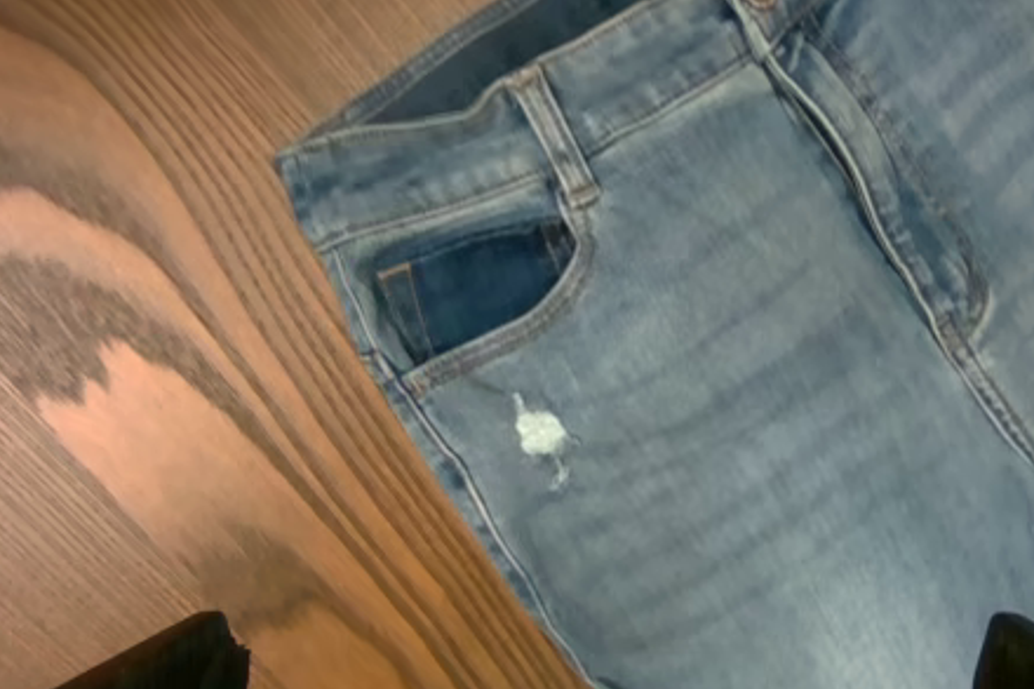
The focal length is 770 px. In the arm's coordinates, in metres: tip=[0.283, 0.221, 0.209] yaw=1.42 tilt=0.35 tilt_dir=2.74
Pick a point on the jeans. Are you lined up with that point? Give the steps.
Jeans: at (844, 271)
Spot straight below the gripper: (563, 403)
Error right in the image ≈ 0.118 m
Error up in the image ≈ 0.054 m
Image right, in the arm's axes = (cos(yaw), sin(yaw)) = (cos(1.42), sin(1.42)) = (0.150, 0.989)
Image up, in the arm's axes = (-sin(yaw), cos(yaw)) = (-0.989, 0.150)
Move = error right × image right + error up × image up = 0.118 × (0.150, 0.989) + 0.054 × (-0.989, 0.150) = (-0.036, 0.125) m
Target = tip + move = (0.283, 0.221) + (-0.036, 0.125) = (0.247, 0.346) m
Length of the move = √((-0.036)² + 0.125²) = 0.130 m
Lined up (within 0.02 m)? 0.130 ≥ 0.02, so no
